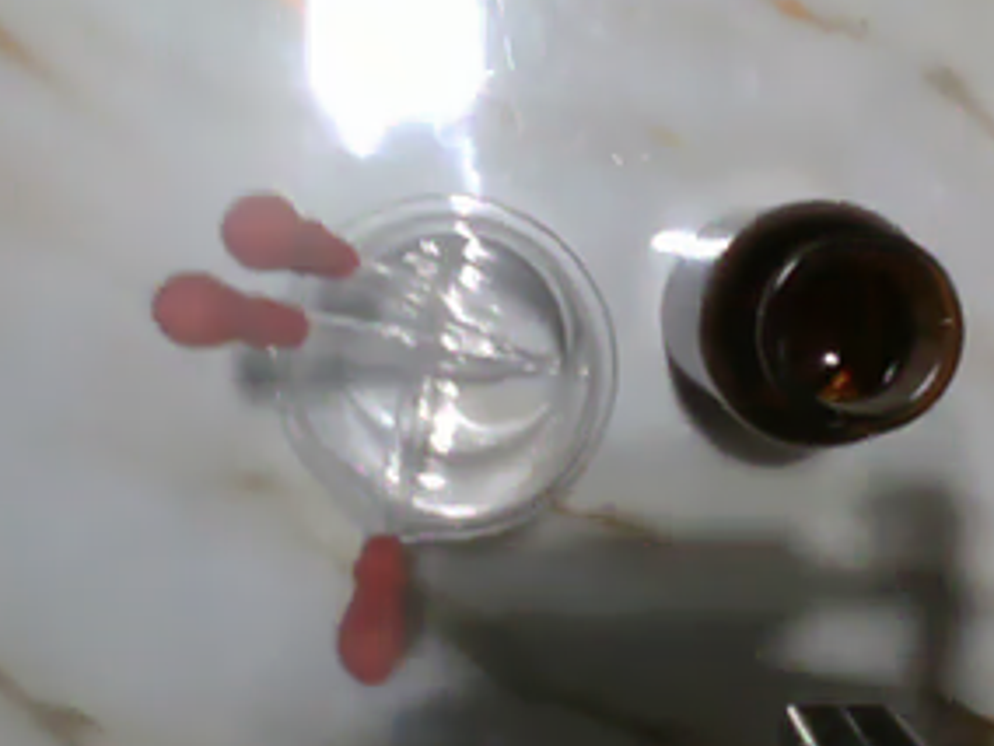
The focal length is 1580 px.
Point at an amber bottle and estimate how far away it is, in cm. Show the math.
Position in the image: (831, 320)
Edge pixels: (778, 207), (848, 442)
Apparent size = sqrt((848 - 778)^2 + (442 - 207)^2) = 245 px
Actual size: about 5.4 cm
Distance = focal length * actual size / apparent size = 1580 * 5.4 / 245 = 34.8 cm
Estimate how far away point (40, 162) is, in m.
0.404
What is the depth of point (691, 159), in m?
0.419
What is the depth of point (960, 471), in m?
0.433
